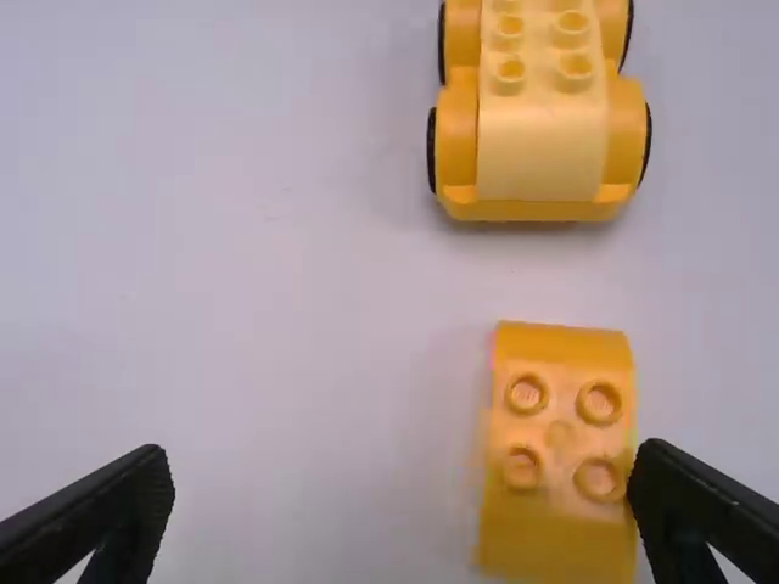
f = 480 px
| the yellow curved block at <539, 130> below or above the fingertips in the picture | Above. |
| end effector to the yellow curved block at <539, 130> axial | 5cm. |
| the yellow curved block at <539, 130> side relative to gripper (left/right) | Right. |
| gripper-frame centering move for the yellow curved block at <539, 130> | Right by 3cm; up by 6cm. |
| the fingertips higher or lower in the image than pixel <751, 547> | Higher. |
